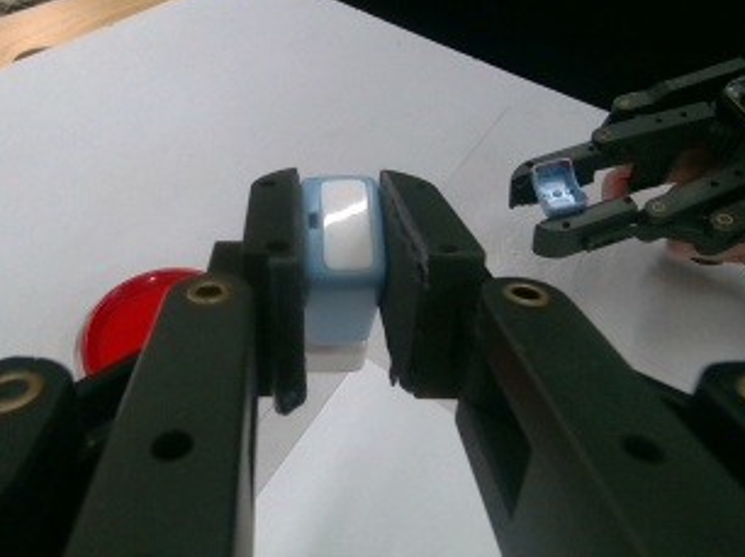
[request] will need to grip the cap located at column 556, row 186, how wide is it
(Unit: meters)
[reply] 0.018 meters, roughly.
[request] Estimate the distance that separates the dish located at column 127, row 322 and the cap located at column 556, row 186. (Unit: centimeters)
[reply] Best guess: 19.5 centimeters.
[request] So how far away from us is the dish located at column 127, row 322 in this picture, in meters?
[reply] I'd estimate 0.228 meters.
